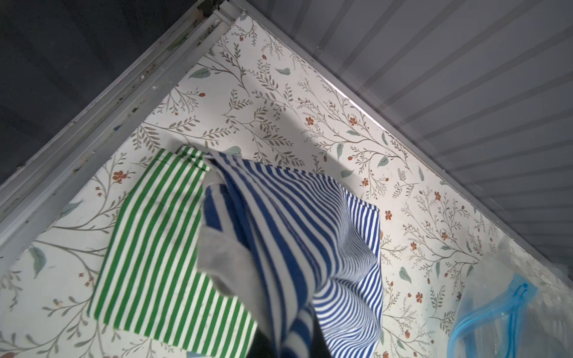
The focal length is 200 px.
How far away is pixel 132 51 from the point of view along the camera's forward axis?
0.295 meters

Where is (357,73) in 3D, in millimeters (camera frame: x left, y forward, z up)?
(-139, 391, 191)

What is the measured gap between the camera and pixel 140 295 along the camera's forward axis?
0.190m

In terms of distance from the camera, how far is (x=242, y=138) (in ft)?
0.966

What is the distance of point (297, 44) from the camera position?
0.396 meters

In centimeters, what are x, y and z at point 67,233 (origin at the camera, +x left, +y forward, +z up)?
(22.5, 20.7, -5.3)

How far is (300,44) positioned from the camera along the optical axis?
39.3cm

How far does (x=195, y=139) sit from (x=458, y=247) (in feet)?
1.727

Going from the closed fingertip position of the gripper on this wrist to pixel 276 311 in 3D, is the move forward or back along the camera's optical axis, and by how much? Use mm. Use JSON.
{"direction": "back", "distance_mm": 27}

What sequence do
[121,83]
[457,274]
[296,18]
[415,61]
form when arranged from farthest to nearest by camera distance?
[457,274] > [296,18] > [415,61] > [121,83]

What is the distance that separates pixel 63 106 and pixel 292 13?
14.20 inches

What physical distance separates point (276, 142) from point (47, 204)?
0.902ft

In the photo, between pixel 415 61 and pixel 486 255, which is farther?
pixel 486 255

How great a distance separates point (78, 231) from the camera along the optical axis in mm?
210

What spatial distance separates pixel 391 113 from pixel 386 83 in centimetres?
7.0

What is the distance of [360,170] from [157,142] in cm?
31.4

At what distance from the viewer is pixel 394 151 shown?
0.399 m

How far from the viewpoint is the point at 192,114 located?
0.276m

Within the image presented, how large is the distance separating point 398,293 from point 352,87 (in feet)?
1.216

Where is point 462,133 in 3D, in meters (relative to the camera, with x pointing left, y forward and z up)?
(-0.338, 0.386, 0.082)

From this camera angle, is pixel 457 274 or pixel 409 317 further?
pixel 457 274

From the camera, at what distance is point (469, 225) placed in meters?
0.437

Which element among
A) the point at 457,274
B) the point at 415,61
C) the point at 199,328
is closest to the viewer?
the point at 199,328

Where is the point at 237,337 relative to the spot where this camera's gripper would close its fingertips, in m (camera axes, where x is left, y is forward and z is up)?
(0.050, 0.110, -0.102)

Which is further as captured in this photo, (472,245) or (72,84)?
(472,245)

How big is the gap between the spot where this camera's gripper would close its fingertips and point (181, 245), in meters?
0.148

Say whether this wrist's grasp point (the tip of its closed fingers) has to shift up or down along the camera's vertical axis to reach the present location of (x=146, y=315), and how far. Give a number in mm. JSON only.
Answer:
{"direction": "down", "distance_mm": 71}
